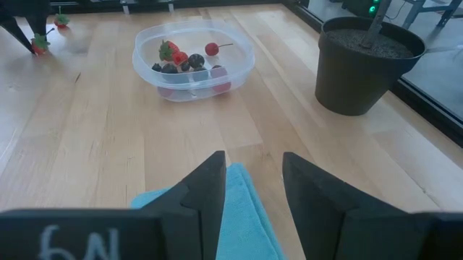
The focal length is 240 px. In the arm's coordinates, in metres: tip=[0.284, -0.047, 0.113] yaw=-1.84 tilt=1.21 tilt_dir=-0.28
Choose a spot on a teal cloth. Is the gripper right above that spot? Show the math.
Teal cloth: pixel (248, 242)
Going straight down, the gripper lands at: (242, 254)
Error right in the image ≈ 0.005 m
Error up in the image ≈ 0.009 m
Image right, in the arm's axes = (cos(yaw), sin(yaw)) = (cos(-1.84), sin(-1.84)) = (-0.266, -0.964)
Image up, in the arm's axes = (-sin(yaw), cos(yaw)) = (0.964, -0.266)
Move = error right × image right + error up × image up = 0.005 × (-0.266, -0.964) + 0.009 × (0.964, -0.266) = (0.007, -0.007) m
New position = tip + move = (0.284, -0.047) + (0.007, -0.007) = (0.291, -0.054) m
Length of the move = √(0.007² + (-0.007)²) = 0.010 m
Lined up (within 0.02 m)? 0.010 < 0.02, so yes
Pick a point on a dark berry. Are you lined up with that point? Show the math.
Dark berry: pixel (195, 60)
Going straight down, the gripper lands at: (242, 254)
Error right in the image ≈ -0.067 m
Error up in the image ≈ 0.282 m
Image right, in the arm's axes = (cos(yaw), sin(yaw)) = (cos(-1.84), sin(-1.84)) = (-0.266, -0.964)
Image up, in the arm's axes = (-sin(yaw), cos(yaw)) = (0.964, -0.266)
Move = error right × image right + error up × image up = -0.067 × (-0.266, -0.964) + 0.282 × (0.964, -0.266) = (0.290, -0.010) m
New position = tip + move = (0.284, -0.047) + (0.290, -0.010) = (0.574, -0.057) m
Length of the move = √(0.290² + (-0.010)²) = 0.290 m
Lined up (within 0.02 m)? 0.290 ≥ 0.02, so no
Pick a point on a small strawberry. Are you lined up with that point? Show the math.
Small strawberry: pixel (169, 49)
Going straight down, the gripper lands at: (242, 254)
Error right in the image ≈ -0.110 m
Error up in the image ≈ 0.298 m
Image right, in the arm's axes = (cos(yaw), sin(yaw)) = (cos(-1.84), sin(-1.84)) = (-0.266, -0.964)
Image up, in the arm's axes = (-sin(yaw), cos(yaw)) = (0.964, -0.266)
Move = error right × image right + error up × image up = -0.110 × (-0.266, -0.964) + 0.298 × (0.964, -0.266) = (0.317, 0.027) m
New position = tip + move = (0.284, -0.047) + (0.317, 0.027) = (0.601, -0.020) m
Length of the move = √(0.317² + 0.027²) = 0.318 m
Lined up (within 0.02 m)? 0.318 ≥ 0.02, so no
